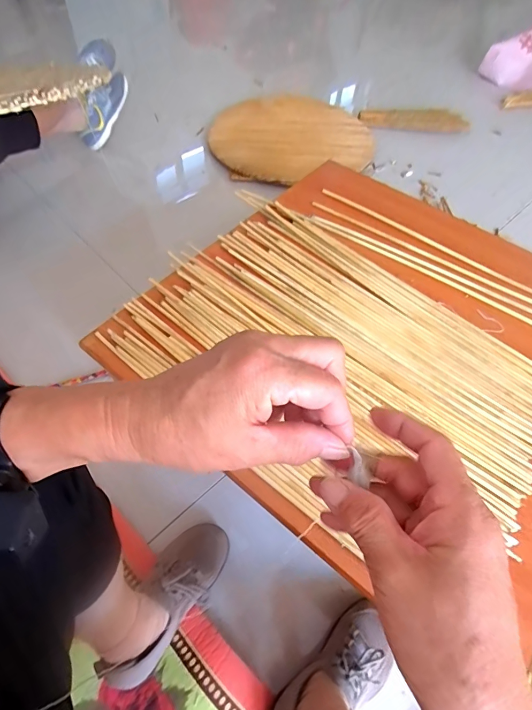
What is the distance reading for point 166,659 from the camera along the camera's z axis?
583mm

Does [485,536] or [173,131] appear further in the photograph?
[173,131]

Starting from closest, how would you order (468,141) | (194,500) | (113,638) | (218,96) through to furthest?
(113,638) → (194,500) → (468,141) → (218,96)

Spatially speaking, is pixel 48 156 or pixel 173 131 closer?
pixel 48 156

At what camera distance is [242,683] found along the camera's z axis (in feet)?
1.849

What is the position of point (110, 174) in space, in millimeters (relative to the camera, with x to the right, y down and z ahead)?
(-555, -645, 1397)

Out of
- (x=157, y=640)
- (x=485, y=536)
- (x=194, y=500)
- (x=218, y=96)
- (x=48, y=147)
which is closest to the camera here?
(x=485, y=536)

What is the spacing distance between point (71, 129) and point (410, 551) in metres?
1.491

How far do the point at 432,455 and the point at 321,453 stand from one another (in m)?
0.060

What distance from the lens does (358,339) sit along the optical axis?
0.632 m

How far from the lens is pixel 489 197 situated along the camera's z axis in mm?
1256

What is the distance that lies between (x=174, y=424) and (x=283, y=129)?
1471 millimetres

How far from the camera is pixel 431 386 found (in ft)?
1.926

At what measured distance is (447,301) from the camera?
0.692 metres

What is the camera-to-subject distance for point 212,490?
2.373ft

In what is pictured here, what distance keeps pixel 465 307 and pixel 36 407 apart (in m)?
0.678

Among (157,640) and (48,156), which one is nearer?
(157,640)

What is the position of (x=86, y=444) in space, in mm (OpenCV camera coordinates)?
(-99, 50, 216)

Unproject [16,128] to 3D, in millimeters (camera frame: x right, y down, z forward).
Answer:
(-558, -505, 874)

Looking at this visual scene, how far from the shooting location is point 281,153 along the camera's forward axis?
51.51 inches

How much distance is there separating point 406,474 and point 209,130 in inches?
56.99

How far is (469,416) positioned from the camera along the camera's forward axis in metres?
0.563

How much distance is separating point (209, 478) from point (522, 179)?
4.592 feet
